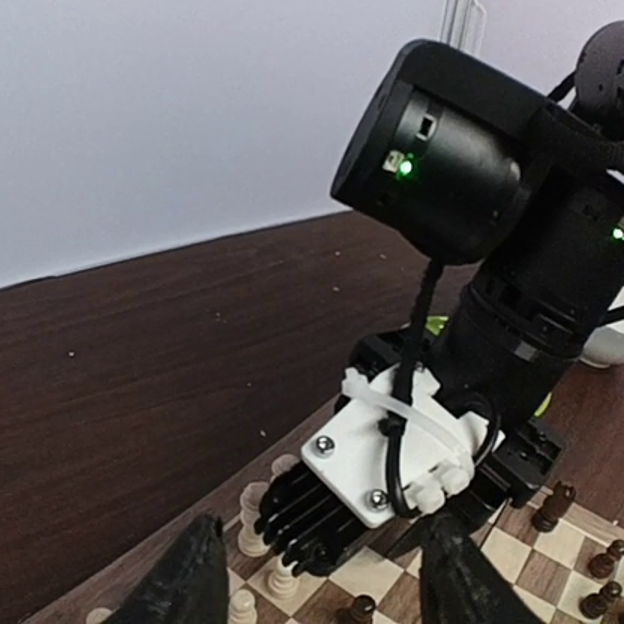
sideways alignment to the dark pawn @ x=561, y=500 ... Right 140mm.
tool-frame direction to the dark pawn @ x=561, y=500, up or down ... Down.
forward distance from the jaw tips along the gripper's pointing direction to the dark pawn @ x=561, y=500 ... 117mm.
